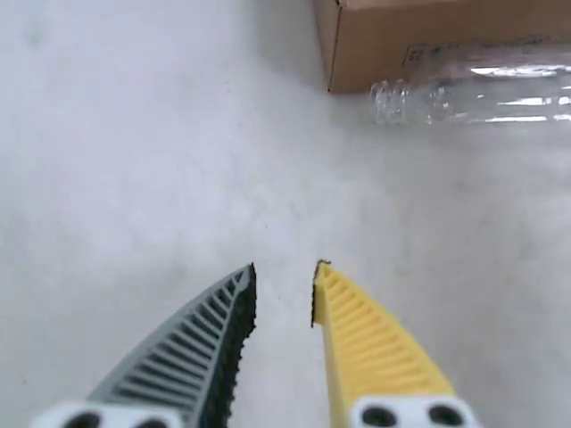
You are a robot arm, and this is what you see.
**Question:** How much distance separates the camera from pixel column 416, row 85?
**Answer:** 20.0 cm

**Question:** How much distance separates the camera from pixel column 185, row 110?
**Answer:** 20.7 cm

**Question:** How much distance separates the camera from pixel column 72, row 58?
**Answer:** 22.1 cm

